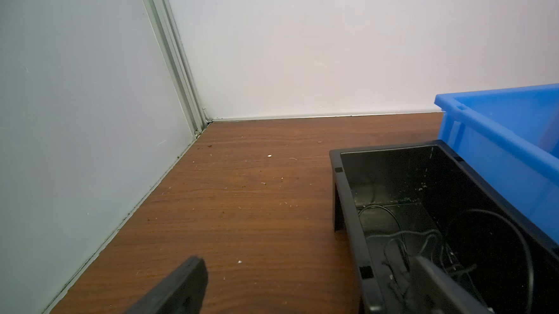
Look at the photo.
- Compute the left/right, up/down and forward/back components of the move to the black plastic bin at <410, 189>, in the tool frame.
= 0.124 m to the right / 0.071 m down / 0.136 m forward.
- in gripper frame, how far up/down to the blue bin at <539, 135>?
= 0.024 m down.
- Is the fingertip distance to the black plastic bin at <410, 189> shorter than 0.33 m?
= Yes.
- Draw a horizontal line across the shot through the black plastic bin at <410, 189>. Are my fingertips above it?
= No.
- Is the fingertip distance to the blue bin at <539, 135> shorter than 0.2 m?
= No.
